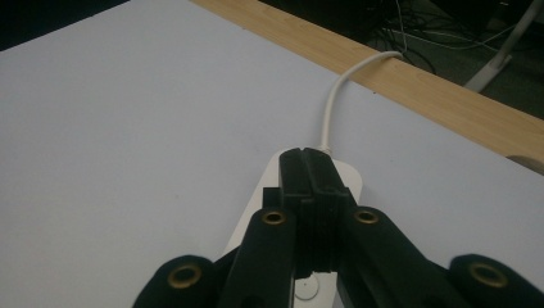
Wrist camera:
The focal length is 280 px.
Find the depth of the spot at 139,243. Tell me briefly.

About 20.1 cm from the camera.

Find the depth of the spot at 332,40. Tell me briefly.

About 37.8 cm from the camera.

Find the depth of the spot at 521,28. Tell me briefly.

About 115.7 cm from the camera.

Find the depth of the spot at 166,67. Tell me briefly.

About 33.3 cm from the camera.

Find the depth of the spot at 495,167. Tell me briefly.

About 23.1 cm from the camera.

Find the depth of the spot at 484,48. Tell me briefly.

About 147.7 cm from the camera.

